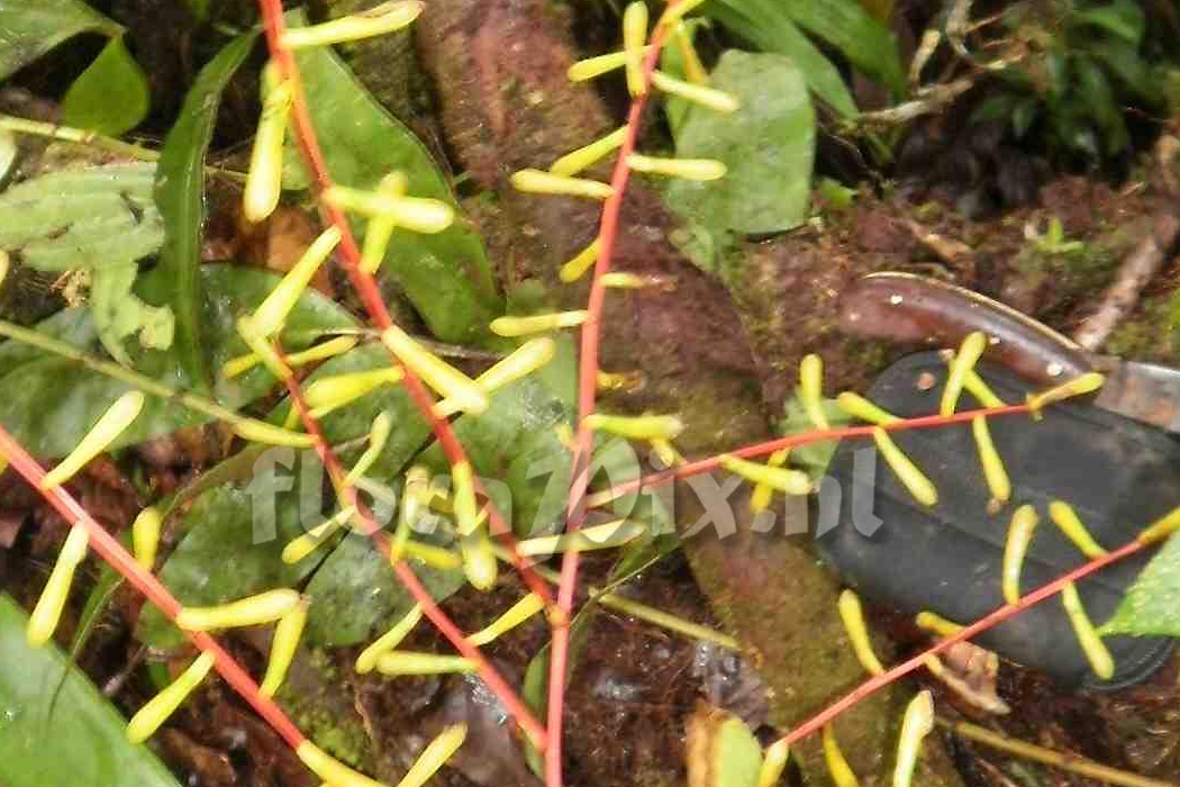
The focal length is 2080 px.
What's the actual width across the black rubber object?
0.117 m
Would you say the knife handle is wider than 0.01 m? Answer yes or no.
yes
Guess the length of the knife handle.
0.098 m
From where this photo was taken, how far away is the knife handle?
0.768 m
